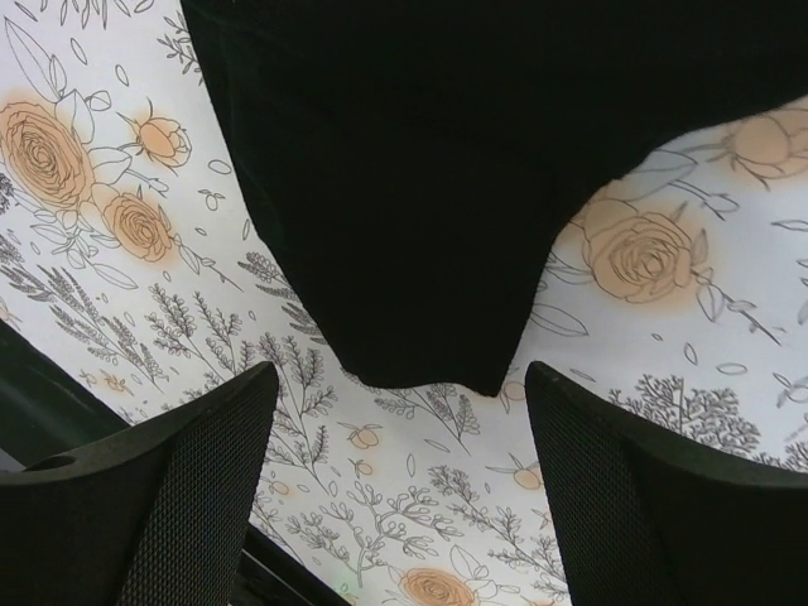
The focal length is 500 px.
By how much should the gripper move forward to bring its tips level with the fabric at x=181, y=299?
0.047 m

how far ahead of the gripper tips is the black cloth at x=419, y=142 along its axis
0.037 m

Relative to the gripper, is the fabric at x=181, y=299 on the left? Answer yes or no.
yes

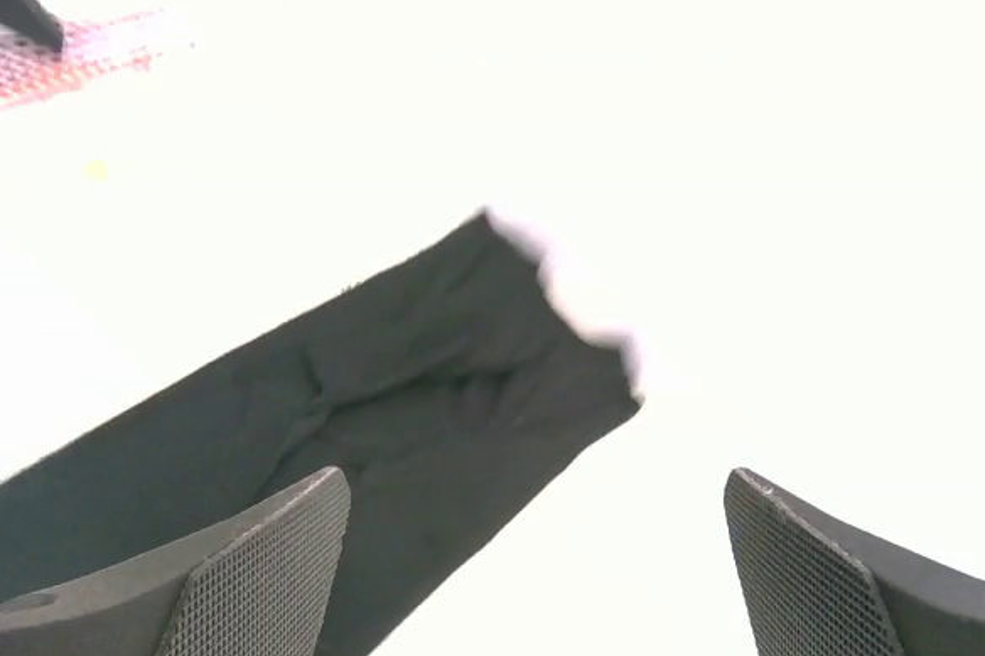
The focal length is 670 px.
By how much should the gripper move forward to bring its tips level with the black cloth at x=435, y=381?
0.304 m

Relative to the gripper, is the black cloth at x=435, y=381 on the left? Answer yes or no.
yes

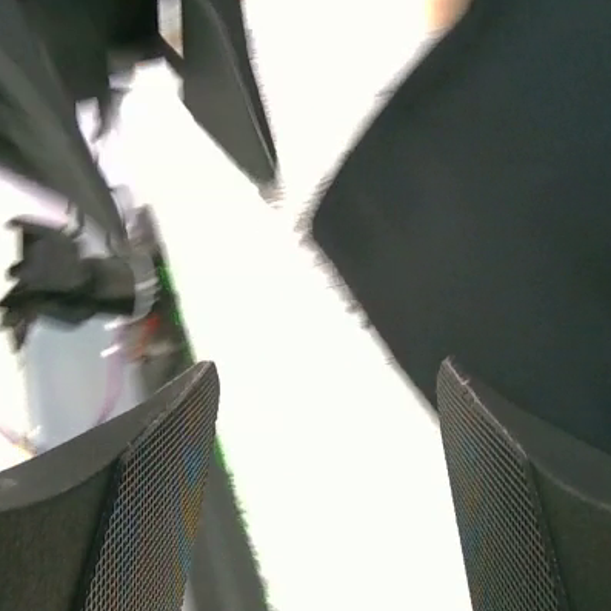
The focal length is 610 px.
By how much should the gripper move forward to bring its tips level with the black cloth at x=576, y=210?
0.111 m

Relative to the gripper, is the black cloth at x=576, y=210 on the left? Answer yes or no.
no

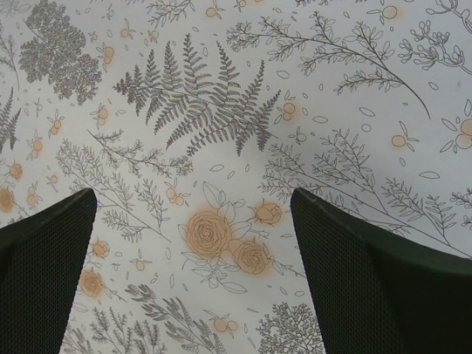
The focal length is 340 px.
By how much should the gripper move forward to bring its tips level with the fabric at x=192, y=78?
0.158 m

